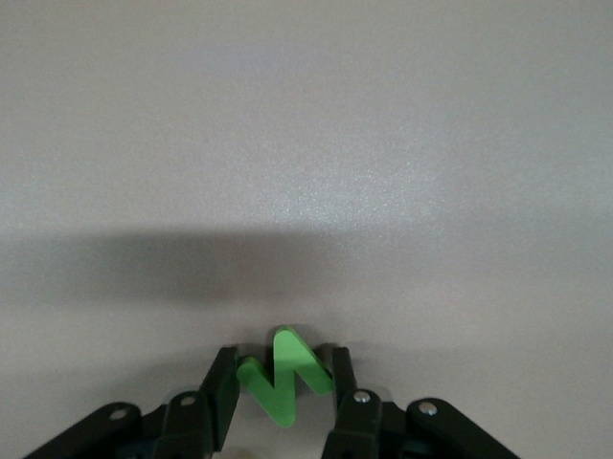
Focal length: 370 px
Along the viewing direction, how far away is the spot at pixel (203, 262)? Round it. 17 cm.
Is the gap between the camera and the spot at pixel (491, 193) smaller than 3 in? No.
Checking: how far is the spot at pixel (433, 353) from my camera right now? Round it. 18 cm.
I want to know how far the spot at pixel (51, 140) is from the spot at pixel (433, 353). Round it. 20 cm.
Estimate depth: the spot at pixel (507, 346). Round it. 18 cm.
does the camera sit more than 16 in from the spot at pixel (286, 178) No.
